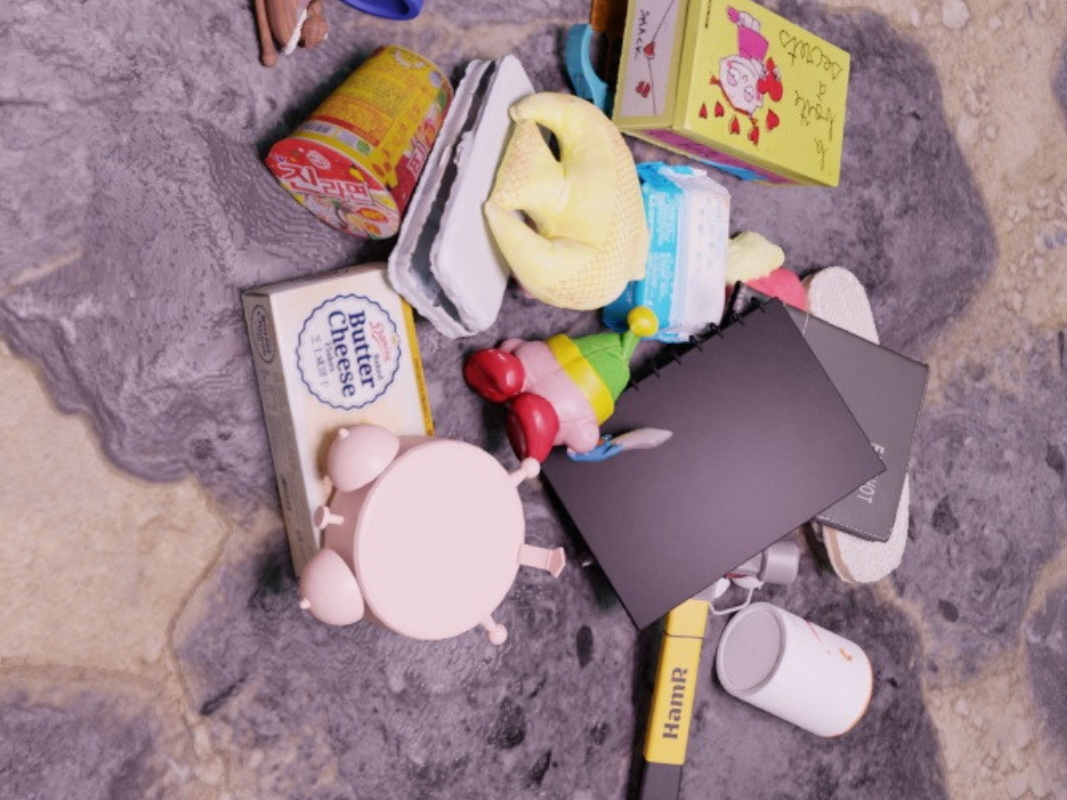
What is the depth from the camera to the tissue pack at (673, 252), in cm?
116.9
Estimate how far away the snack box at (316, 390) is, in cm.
101.5
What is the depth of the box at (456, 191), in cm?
105.6
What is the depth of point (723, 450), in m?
1.13
